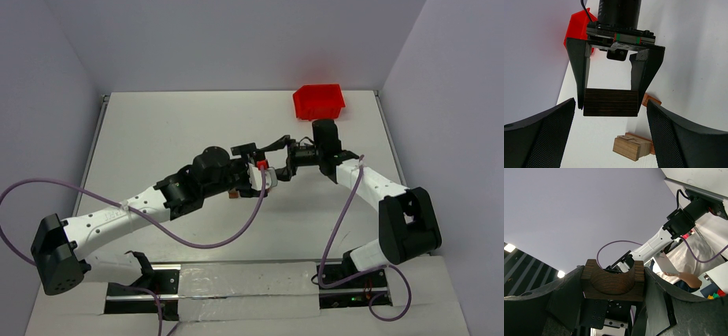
The camera's distance to the white bench @ x=689, y=52 comes out to 34.5 centimeters.
Measured from the camera, the tan blocks @ x=630, y=147 are 28.2 centimeters away.
Along the camera's viewing axis, the spot at x=678, y=33 is 37.5 centimeters out.
The spot at x=595, y=29 has a depth from the camera of 15.4 centimeters.
In this image, the depth of the spot at x=538, y=106 is roughly 57.6 centimeters.
Checking the spot at x=581, y=129 against the spot at x=712, y=80, the one with less depth is the spot at x=712, y=80.
The spot at x=536, y=40 appears at a camera distance of 54.6 centimeters.
As the crow flies, the spot at x=712, y=80 to the tan blocks @ x=630, y=147 is 23.2 centimeters.
